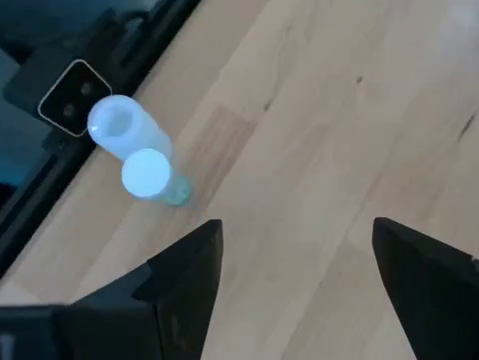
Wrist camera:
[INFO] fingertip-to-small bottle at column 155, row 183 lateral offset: left by 7.3 cm
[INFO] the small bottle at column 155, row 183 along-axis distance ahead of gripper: 6.4 cm
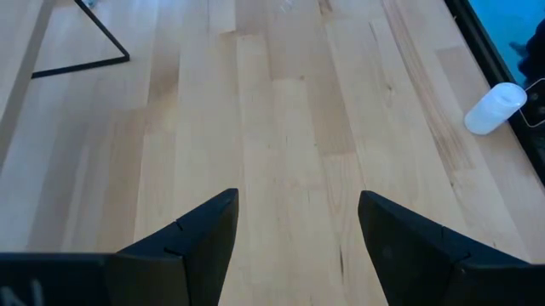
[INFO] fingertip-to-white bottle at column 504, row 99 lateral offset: right by 22.7 cm
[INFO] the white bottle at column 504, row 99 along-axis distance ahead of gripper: 19.0 cm
